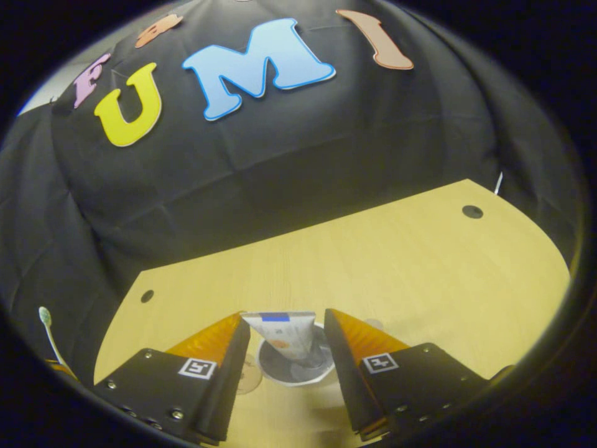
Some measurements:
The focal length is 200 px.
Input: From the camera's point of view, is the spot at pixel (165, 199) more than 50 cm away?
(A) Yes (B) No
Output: A
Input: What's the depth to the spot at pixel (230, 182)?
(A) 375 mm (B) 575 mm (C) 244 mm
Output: B
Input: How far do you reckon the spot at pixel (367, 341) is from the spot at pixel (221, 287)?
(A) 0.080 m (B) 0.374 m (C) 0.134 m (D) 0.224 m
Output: B
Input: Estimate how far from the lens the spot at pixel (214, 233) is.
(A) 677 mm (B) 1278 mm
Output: A
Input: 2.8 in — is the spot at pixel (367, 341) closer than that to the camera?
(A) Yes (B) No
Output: B
